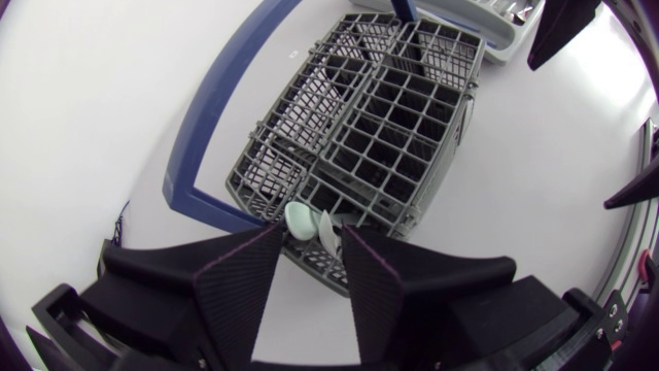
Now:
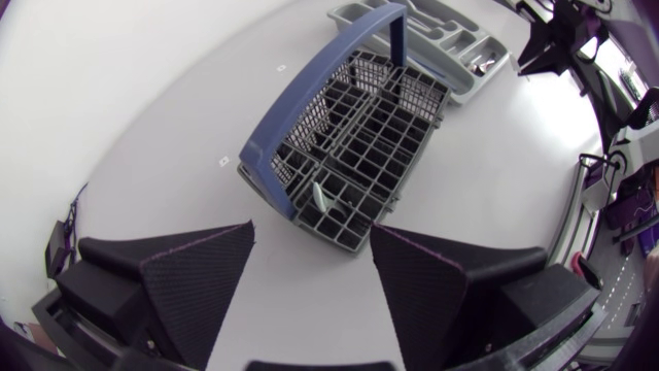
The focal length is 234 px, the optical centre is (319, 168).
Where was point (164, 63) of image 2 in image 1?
[179, 74]
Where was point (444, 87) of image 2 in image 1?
[475, 38]
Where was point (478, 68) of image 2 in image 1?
[516, 17]
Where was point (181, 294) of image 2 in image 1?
on the gripper
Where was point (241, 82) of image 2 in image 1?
[254, 78]
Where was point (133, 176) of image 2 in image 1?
hidden
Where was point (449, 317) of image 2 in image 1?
on the gripper
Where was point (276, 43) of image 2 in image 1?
[286, 29]
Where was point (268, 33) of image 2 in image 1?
hidden
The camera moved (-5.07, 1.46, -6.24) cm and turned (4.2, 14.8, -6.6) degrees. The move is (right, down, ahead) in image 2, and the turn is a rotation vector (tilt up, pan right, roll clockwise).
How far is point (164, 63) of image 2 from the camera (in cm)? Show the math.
Match in image 1: (179, 74)
Lens distortion: too large to triangulate
Depth: about 49.3 cm
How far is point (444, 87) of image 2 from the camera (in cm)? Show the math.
Match in image 1: (475, 38)
Lens distortion: too large to triangulate
Depth: about 23.3 cm
